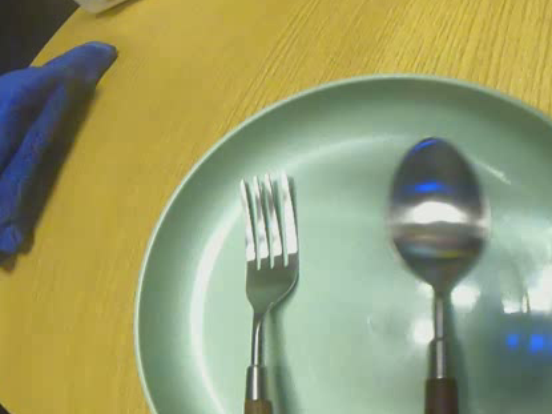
<question>What's the distance to the spot at pixel (241, 305) from the camera position?
(1) 36.7 centimeters (2) 19.0 centimeters</question>
<answer>(2)</answer>
<question>is the spot at pixel (148, 301) further away than 40 centimeters from cam
(1) No (2) Yes</question>
<answer>(1)</answer>
<question>Is it the spot at pixel (206, 340) or the spot at pixel (443, 225) that's farther from the camera?
(1) the spot at pixel (206, 340) (2) the spot at pixel (443, 225)</question>
<answer>(1)</answer>
<question>What is the true 3D distance from the spot at pixel (157, 95) to the spot at pixel (241, 305)?
(1) 20.0 centimeters (2) 11.4 centimeters (3) 6.5 centimeters</question>
<answer>(1)</answer>
<question>Work out whether the spot at pixel (407, 225) or the spot at pixel (157, 95) is the more distant one.
(1) the spot at pixel (157, 95) (2) the spot at pixel (407, 225)</question>
<answer>(1)</answer>
<question>Can you tell how far the spot at pixel (190, 405) is from the camera?
(1) 17.6 centimeters (2) 8.2 centimeters</question>
<answer>(1)</answer>
<question>Next, the distance between the spot at pixel (190, 405) and the spot at pixel (407, 225).
(1) 27.2 centimeters (2) 13.0 centimeters</question>
<answer>(2)</answer>
